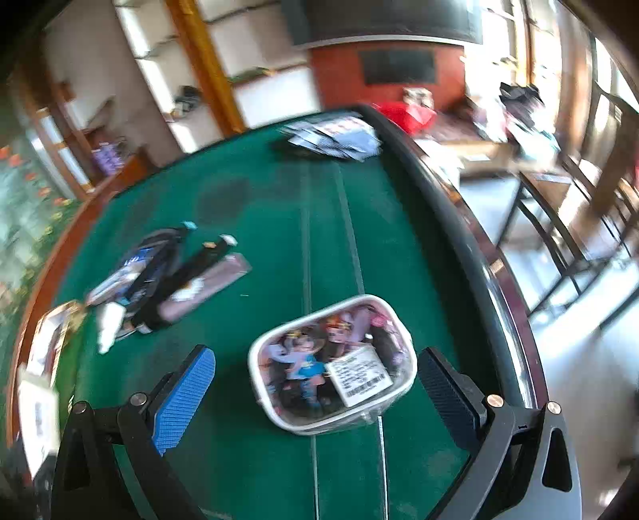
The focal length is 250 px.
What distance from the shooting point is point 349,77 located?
111.2 cm

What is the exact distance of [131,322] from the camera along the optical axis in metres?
0.23

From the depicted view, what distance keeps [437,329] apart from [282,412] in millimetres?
126

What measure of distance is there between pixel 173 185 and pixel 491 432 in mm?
601

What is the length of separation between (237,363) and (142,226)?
14.73 inches

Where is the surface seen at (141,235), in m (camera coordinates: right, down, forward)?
(-0.320, -0.075, 0.365)

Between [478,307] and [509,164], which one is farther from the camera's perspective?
[509,164]

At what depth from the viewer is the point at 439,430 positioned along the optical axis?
0.415ft

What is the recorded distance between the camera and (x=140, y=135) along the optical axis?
1.21 m

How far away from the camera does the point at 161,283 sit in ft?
0.89

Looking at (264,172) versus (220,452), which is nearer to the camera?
(220,452)

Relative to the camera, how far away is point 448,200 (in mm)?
229

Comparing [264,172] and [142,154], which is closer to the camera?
[264,172]

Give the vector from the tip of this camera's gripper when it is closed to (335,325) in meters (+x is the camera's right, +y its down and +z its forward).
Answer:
(0.011, -0.006, 0.021)

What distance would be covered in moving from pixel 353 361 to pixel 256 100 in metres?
1.59

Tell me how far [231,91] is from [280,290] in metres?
1.47

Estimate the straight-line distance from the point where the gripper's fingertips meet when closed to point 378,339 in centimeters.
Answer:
3.9

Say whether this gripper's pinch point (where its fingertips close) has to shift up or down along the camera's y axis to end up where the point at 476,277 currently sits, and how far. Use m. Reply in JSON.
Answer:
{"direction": "up", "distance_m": 0.036}

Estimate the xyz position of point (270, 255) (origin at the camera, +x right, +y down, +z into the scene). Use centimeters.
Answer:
(-4.7, -2.2, 25.3)

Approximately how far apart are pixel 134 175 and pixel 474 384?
1840mm

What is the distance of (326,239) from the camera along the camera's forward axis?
248 mm

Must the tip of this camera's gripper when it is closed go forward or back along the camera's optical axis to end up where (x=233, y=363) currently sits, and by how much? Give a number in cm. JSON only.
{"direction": "forward", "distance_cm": 6.2}

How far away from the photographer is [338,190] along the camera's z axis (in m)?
0.29

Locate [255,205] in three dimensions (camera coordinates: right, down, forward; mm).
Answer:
(-81, -96, 315)

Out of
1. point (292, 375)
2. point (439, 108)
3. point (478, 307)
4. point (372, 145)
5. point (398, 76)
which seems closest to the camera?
point (292, 375)

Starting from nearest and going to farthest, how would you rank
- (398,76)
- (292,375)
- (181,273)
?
1. (292,375)
2. (181,273)
3. (398,76)

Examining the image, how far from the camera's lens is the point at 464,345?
155mm
